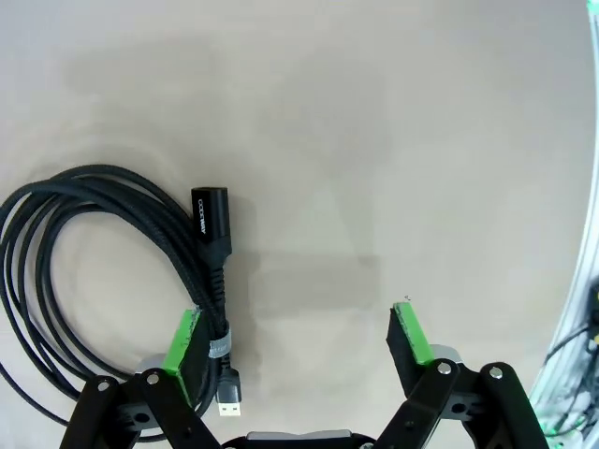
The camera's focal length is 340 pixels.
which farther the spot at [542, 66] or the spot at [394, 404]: the spot at [394, 404]
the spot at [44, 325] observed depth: 6.7 inches
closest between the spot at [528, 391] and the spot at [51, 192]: the spot at [51, 192]
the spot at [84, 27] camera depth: 4.9 inches
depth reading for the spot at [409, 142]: 5.8 inches
